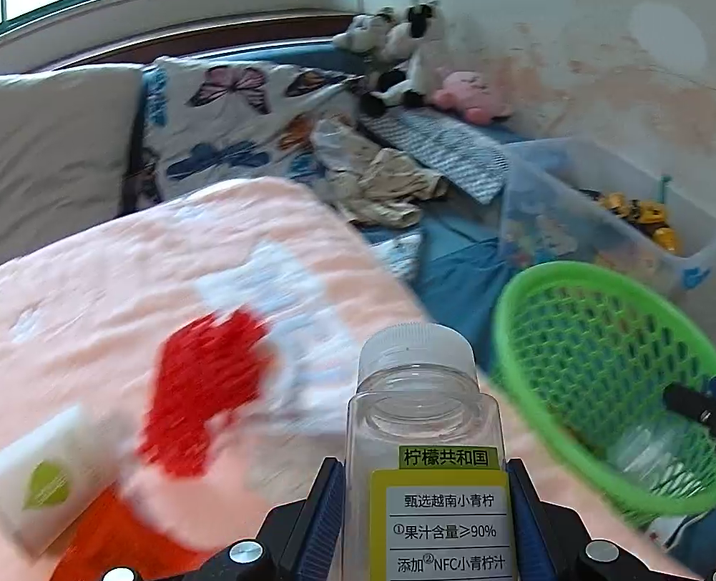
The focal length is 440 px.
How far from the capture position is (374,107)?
4.034ft

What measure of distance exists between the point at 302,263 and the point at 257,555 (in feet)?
1.112

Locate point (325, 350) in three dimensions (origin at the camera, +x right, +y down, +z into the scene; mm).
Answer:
(-24, 43, 321)

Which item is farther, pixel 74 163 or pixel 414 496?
pixel 74 163

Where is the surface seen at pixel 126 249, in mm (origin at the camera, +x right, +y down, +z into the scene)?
(-242, -51, 416)

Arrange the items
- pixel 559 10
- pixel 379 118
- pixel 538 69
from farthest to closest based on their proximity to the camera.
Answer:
1. pixel 379 118
2. pixel 538 69
3. pixel 559 10

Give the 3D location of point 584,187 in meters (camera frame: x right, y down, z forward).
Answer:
(0.539, -0.271, 0.960)

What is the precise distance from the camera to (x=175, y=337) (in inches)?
8.61

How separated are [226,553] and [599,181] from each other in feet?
3.569

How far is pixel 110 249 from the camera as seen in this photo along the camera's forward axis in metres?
0.418

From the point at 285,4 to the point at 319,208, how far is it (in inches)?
65.38

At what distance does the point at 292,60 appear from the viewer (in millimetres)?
1178

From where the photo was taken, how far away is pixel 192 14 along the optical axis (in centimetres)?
145.7

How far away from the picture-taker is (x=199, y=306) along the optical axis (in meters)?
0.354

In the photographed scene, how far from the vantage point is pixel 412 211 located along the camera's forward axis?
3.298 feet

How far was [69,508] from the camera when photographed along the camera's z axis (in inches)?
6.87

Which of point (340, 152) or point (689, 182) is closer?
point (689, 182)

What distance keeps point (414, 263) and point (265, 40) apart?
3.515ft

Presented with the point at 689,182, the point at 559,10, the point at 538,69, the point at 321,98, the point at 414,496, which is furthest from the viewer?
the point at 321,98

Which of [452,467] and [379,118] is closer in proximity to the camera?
[452,467]

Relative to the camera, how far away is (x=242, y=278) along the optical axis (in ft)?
1.266

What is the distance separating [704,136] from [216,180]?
1.107 m

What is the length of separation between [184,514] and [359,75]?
130.8 cm
